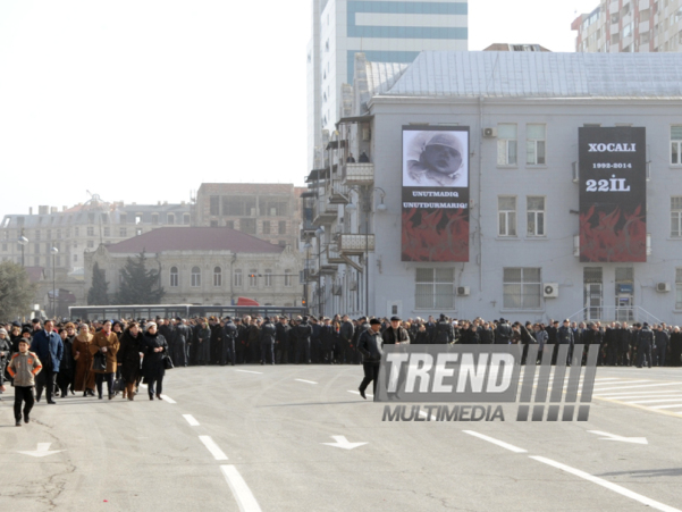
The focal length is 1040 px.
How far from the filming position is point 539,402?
19.9 meters

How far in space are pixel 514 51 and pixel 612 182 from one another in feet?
31.7

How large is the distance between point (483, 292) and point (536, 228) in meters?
4.10

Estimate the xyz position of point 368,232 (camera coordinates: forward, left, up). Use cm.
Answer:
(5320, -139, 121)

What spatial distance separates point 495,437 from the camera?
14.7m

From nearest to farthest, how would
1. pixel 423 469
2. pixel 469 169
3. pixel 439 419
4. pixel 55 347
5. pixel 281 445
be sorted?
pixel 423 469 → pixel 281 445 → pixel 439 419 → pixel 55 347 → pixel 469 169

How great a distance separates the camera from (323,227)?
253ft

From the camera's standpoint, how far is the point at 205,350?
36842 mm

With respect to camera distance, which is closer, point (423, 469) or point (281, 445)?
point (423, 469)

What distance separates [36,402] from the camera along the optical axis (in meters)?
21.6

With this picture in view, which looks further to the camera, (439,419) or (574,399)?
(574,399)

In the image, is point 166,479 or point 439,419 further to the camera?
point 439,419

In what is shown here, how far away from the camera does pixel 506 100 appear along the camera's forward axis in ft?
166

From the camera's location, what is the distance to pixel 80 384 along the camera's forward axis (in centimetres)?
2268

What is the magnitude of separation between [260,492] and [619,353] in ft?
95.4

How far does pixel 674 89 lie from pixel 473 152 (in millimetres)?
11153

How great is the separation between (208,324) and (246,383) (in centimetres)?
1075

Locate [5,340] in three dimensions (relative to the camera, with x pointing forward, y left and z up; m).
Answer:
(20.14, 6.49, -1.62)

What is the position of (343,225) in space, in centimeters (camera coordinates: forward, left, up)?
(6563, -14, 193)

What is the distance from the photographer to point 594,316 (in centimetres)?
5062

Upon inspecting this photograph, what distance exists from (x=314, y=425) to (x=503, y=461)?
4.74 meters

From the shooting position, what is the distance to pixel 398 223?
50.9m

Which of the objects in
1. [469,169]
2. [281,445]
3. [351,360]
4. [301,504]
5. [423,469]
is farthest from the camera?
[469,169]
